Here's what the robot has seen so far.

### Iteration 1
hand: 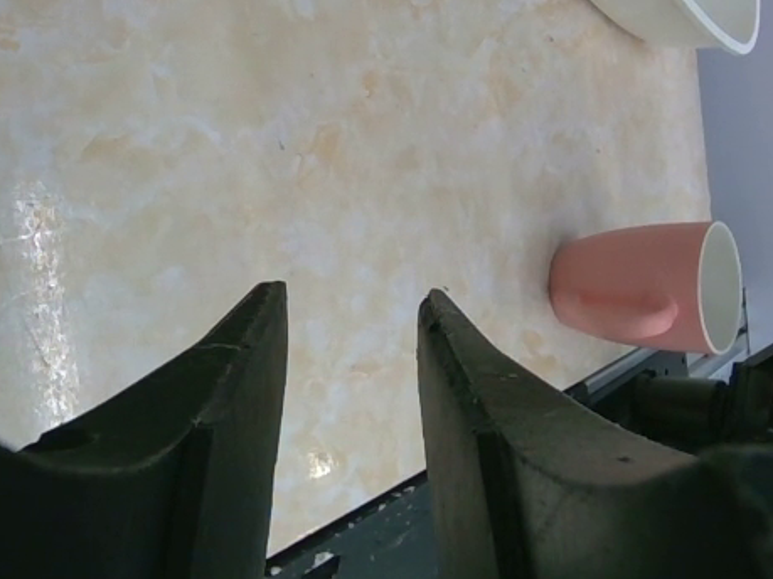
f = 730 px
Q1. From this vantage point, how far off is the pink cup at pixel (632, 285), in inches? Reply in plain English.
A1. The pink cup at pixel (632, 285) appears at a camera distance of 17.4 inches.


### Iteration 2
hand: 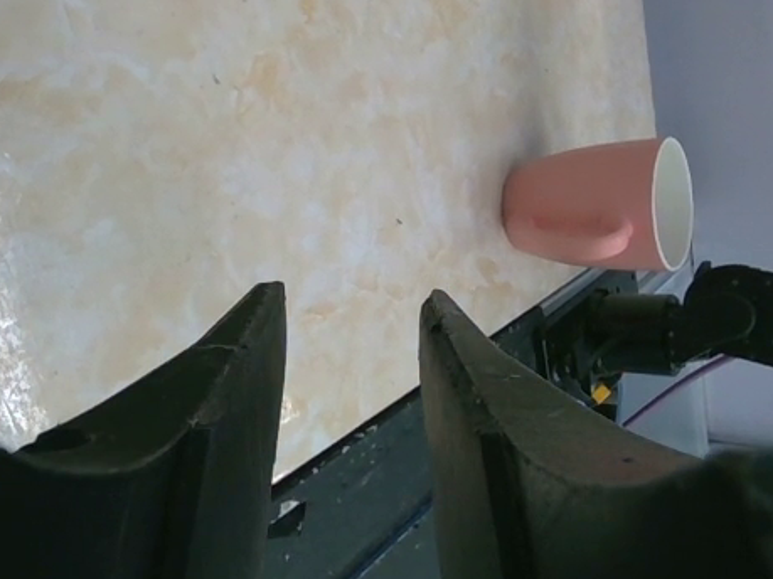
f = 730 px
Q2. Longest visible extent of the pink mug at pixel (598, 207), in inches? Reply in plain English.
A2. The longest visible dimension of the pink mug at pixel (598, 207) is 4.8 inches.


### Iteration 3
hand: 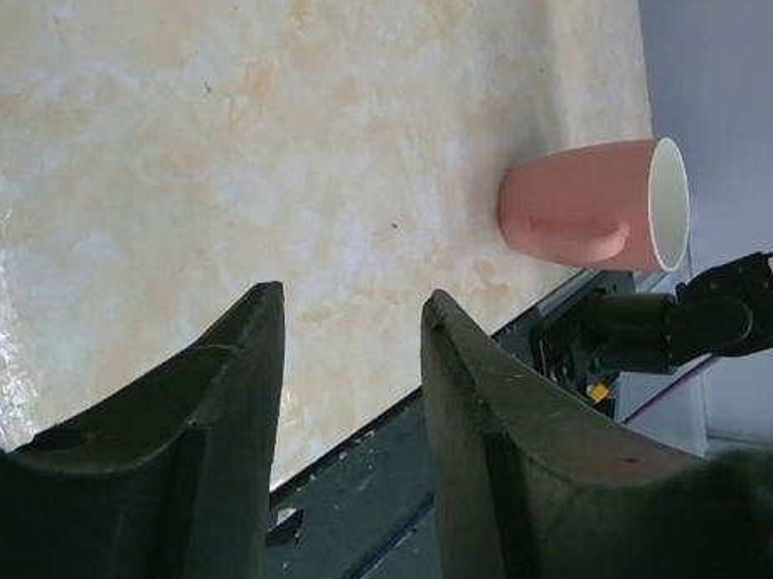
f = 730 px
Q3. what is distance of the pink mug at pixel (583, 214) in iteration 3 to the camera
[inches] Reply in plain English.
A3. The camera's distance to the pink mug at pixel (583, 214) in iteration 3 comes out to 17.0 inches.

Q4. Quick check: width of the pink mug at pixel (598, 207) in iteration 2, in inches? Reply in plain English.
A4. A gripper closing on the pink mug at pixel (598, 207) in iteration 2 needs an opening of about 2.9 inches.

